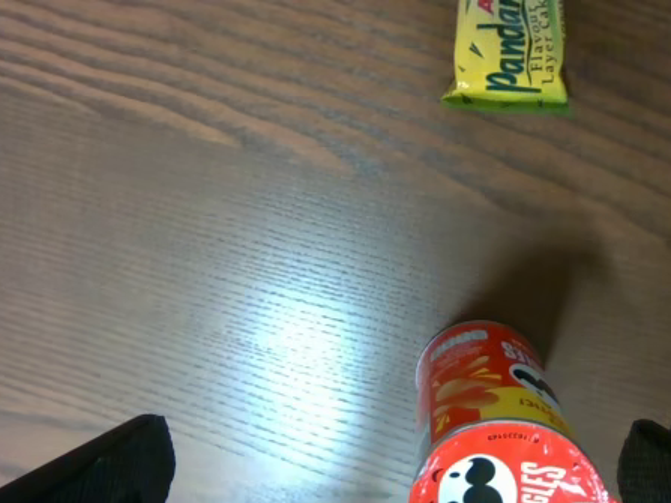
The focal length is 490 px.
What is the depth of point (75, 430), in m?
0.298
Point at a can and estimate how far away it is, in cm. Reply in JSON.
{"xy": [506, 485], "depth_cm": 17.5}
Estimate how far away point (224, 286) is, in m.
0.266
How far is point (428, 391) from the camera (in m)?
0.222
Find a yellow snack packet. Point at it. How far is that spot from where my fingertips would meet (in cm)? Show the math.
Where the fingertips would meet: at (387, 443), depth ≈ 9.5 cm
Yellow snack packet: at (511, 30), depth ≈ 20.3 cm
Forward = object depth - fingertip depth = 20.3 - 9.5 = 10.8 cm
Right of the fingertips ≈ 5.1 cm
Down from the fingertips ≈ -13.4 cm
Total distance = sqrt(forward^2 + right^2 + down^2) = sqrt(10.8^2 + 5.1^2 + (-13.4)^2) = 18.0 cm
